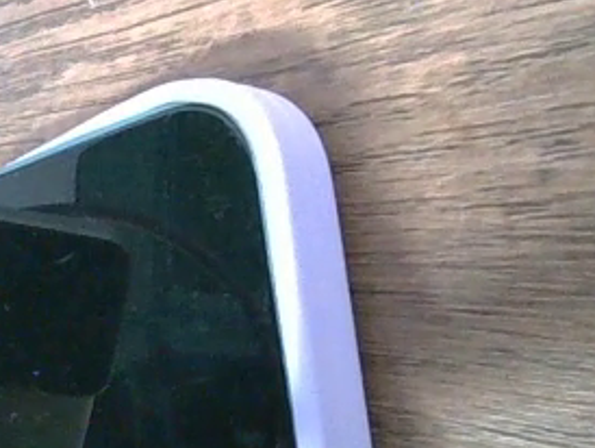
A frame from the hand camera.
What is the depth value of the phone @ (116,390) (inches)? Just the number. 4.2
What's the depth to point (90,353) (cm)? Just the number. 11.0
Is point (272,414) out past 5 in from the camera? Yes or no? no
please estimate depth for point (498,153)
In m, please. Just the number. 0.094
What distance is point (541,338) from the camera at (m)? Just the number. 0.090
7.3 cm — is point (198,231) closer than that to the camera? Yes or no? no
